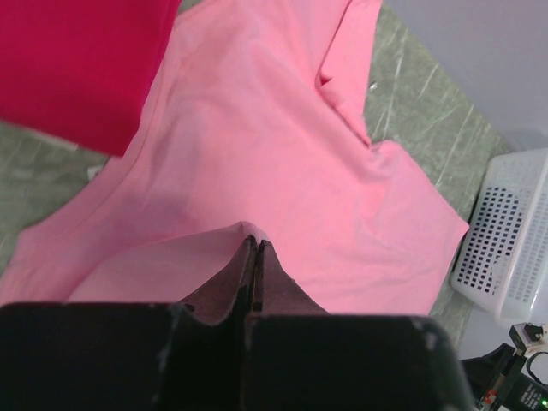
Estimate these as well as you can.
Operator: depth from camera for the point at (175, 102)
Report lengths in inches. Answer in JSON.
Robot: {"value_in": 10.2}
Operator: distance the point at (361, 217) and the point at (396, 302)
Report lengths in inches. Answer in JSON.
Robot: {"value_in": 7.9}
Operator: If you measured straight from the point at (264, 200) to the point at (448, 126) with a ruler, what would you get (inches)? Answer in JSON.
Robot: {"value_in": 14.8}
Operator: Distance of the point at (396, 302) from camera < 9 inches? Answer in JSON.
Robot: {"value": false}
Operator: I need to know which of the point at (264, 200) and the point at (361, 217) is farther from the camera. Answer in JSON.
Robot: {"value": "point at (361, 217)"}
